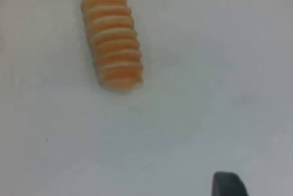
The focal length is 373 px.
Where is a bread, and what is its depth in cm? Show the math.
Position in the image: (112, 62)
Endpoints: (87, 44), (136, 32)
Apparent size = sqrt((136 - 87)**2 + (44 - 32)**2) = 50 px
True size ~ 6.4 cm
Distance = focal length * true size / apparent size = 373 * 6.4 / 50 = 47.7 cm
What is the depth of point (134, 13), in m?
0.523
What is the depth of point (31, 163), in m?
0.449
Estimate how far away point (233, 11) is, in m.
0.536
